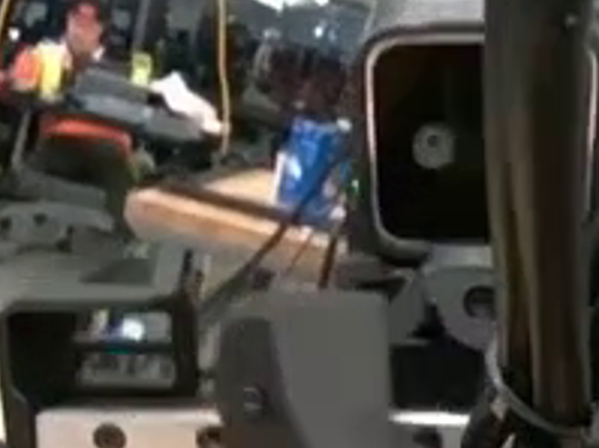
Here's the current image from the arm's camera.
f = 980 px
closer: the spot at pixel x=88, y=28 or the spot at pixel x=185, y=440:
the spot at pixel x=185, y=440
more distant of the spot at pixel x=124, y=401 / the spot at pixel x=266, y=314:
the spot at pixel x=124, y=401
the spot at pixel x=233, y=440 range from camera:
17 centimeters
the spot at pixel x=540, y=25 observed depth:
7 centimeters
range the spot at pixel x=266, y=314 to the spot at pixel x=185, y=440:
4 centimeters
